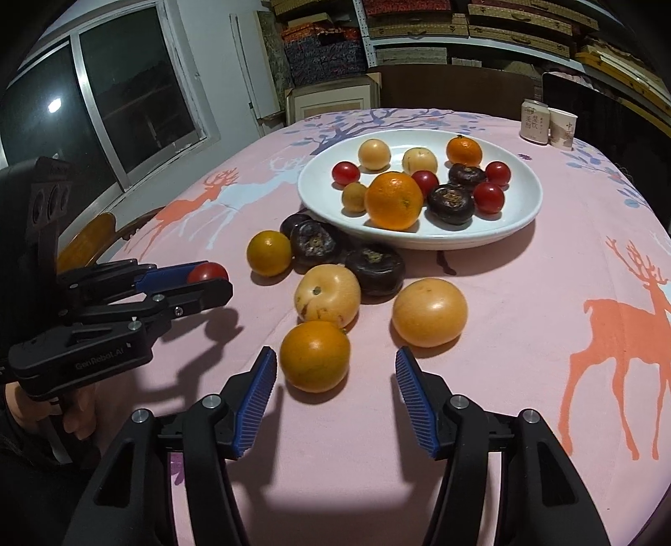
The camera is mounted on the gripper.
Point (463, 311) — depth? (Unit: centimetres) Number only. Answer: 13.1
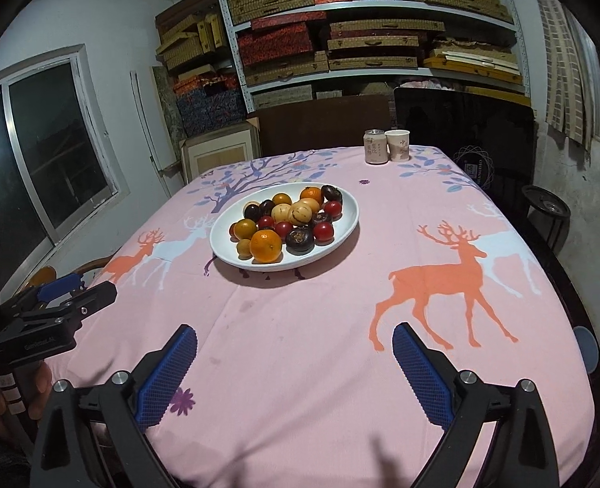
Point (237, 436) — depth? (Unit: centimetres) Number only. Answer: 16.9
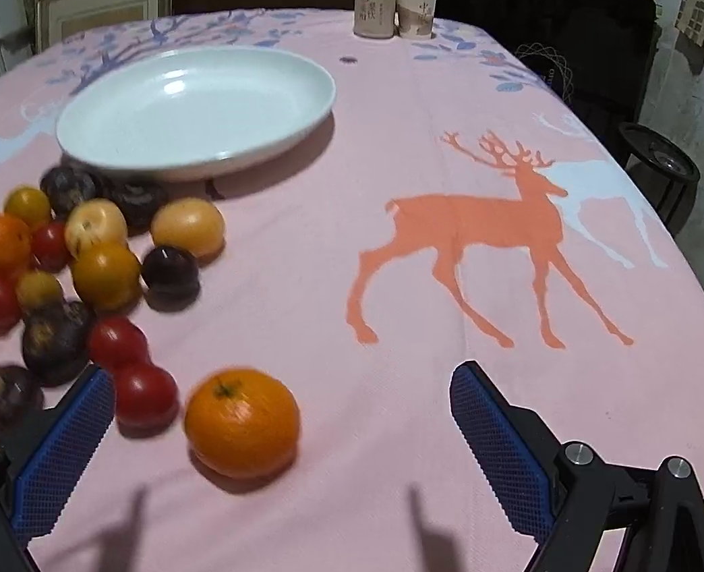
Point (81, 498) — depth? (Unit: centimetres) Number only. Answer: 13.3
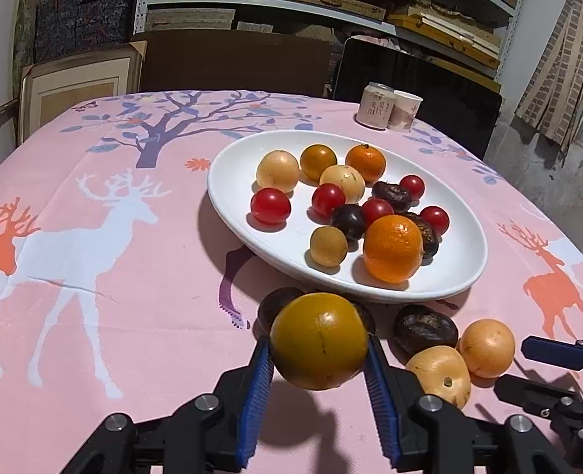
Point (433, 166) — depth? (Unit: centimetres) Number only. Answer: 47.0
